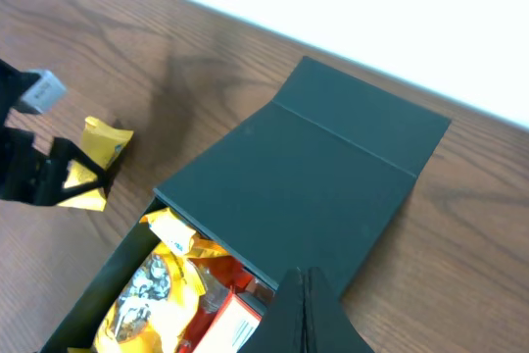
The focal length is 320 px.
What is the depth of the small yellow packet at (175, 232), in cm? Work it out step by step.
True size ≈ 7.0 cm
Endpoints: (149, 213), (207, 257)
Apparent size = √((207 − 149)² + (257 − 213)²) = 73 px
Distance = focal length × true size ÷ apparent size = 320 × 7.0 ÷ 73 = 30.7 cm
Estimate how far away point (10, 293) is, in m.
0.408
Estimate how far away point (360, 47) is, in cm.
39.0
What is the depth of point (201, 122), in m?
0.424
